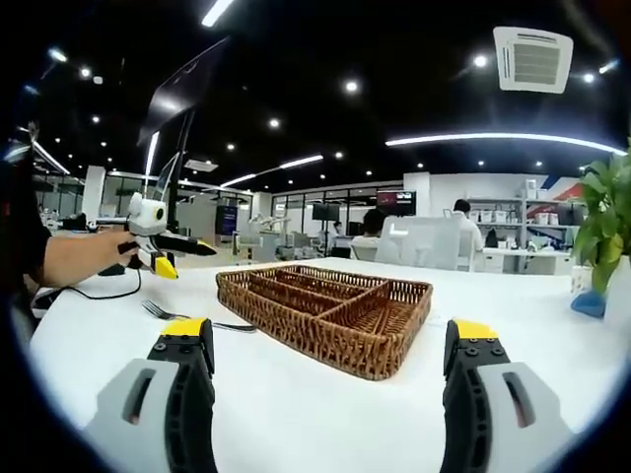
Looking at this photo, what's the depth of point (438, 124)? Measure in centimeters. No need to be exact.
274 cm, roughly.
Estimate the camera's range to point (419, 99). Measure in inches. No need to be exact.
Maybe 90 in.
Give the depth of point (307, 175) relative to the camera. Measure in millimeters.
It's 5472 mm away.
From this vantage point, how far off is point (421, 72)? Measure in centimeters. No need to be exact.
That's 177 cm.
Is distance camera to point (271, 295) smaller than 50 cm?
yes
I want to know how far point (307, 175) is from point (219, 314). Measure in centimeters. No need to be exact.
My estimate is 542 cm.
